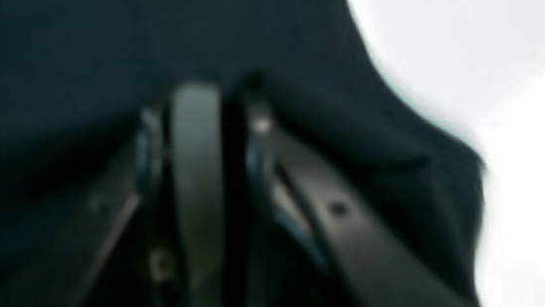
> Need depth of pixel 471,36 from the camera. Tell me briefly.
Looking through the camera, pixel 471,36 is about 0.258 metres away.
> Does pixel 505,33 lie farther from the camera than pixel 507,263?
yes
> Which object lies further away from the lens, pixel 512,294 or pixel 392,34? Tell me briefly.
Of the two, pixel 512,294 and pixel 392,34, the farther is pixel 392,34.
> i need the depth for pixel 409,88
Tell me briefly.
The camera is separated from pixel 409,88 by 0.244 metres.
> what is distance of pixel 505,101 to the camera
Tell me briefly.
From the viewpoint of this photo, pixel 505,101 is 0.248 metres away.
> What's the straight distance from pixel 505,33 over to pixel 392,34? Tell me briefly.
The distance from pixel 505,33 to pixel 392,34 is 0.053 metres.
